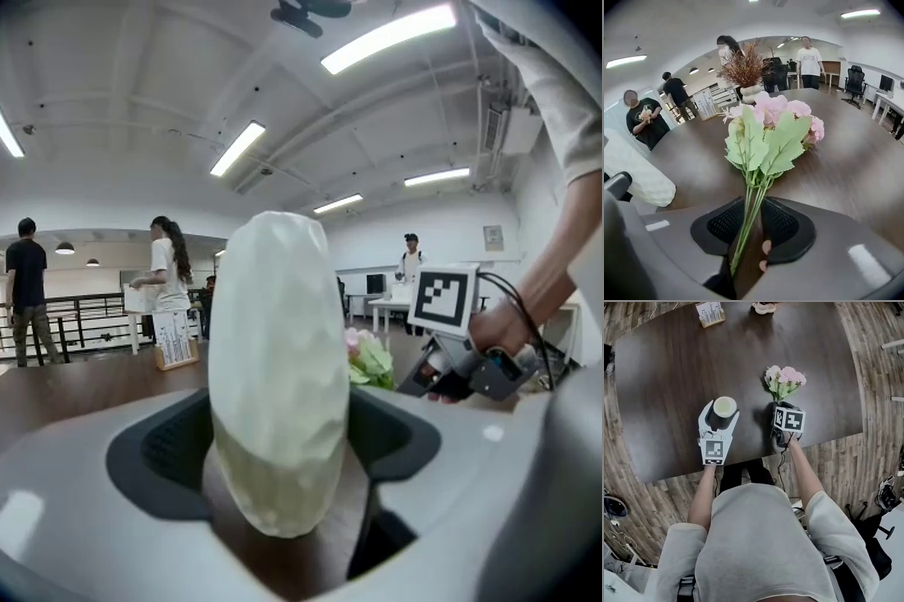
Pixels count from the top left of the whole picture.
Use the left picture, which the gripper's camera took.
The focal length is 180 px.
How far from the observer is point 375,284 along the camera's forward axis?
14.099 ft

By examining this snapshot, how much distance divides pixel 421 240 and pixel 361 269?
1699mm

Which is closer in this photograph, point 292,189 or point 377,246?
point 292,189

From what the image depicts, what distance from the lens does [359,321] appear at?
4579 mm

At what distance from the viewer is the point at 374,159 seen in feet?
9.245

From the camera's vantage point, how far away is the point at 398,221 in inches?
160.98

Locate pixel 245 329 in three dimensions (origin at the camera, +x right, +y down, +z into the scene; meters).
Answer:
(-0.024, 0.013, 0.073)

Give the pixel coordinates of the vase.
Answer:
(276,376)

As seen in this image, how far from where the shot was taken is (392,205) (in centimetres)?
412.4

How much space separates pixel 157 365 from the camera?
346 millimetres

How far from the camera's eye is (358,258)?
15.723ft

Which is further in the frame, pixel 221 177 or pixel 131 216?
pixel 221 177

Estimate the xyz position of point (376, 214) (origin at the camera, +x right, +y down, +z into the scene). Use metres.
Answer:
(2.068, -2.286, 4.380)

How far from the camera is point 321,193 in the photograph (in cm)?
380.0

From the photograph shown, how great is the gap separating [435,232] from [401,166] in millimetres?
1720

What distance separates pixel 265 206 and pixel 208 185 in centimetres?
153.7

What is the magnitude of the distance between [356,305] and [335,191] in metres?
3.060

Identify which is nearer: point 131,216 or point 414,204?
point 131,216
